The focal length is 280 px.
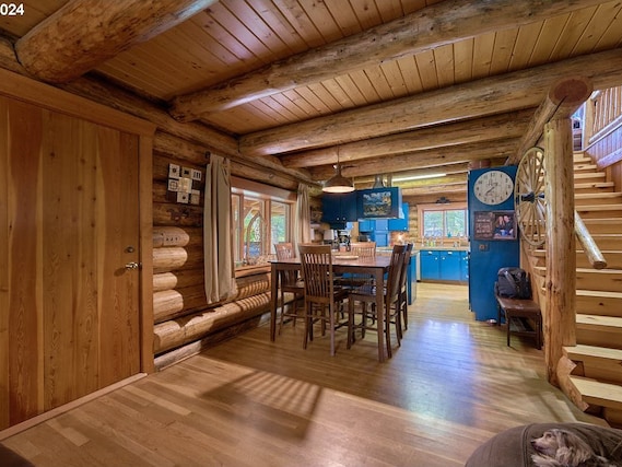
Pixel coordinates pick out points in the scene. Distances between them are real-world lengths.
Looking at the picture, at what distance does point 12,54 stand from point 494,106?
11.8 ft

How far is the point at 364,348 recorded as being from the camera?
3106mm

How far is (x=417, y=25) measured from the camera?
5.39ft

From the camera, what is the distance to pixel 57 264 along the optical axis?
212 centimetres

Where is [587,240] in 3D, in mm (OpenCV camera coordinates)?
(2208, 53, 2147)

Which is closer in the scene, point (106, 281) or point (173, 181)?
point (106, 281)

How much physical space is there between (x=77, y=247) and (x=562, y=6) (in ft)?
11.2

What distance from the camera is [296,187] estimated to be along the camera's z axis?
203 inches

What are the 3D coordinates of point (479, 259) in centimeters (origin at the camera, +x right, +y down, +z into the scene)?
(245, 38, 398)

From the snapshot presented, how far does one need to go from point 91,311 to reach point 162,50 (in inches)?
80.2

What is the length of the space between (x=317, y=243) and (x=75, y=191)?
3978mm

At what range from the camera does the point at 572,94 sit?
6.27 feet

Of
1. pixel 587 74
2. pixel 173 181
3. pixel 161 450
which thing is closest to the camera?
pixel 161 450

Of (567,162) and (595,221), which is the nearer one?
(567,162)

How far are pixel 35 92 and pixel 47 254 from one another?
3.62ft

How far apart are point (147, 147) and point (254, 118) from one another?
1210mm

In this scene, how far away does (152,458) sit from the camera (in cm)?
164

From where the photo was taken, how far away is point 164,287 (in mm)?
2908

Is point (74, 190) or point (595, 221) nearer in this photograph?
point (74, 190)

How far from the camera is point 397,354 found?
114 inches

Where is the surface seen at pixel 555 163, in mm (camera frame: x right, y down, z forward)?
(1992, -568, 2198)

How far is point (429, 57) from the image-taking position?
2.11 metres

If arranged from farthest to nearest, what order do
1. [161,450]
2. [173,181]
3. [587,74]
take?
[173,181] > [587,74] > [161,450]
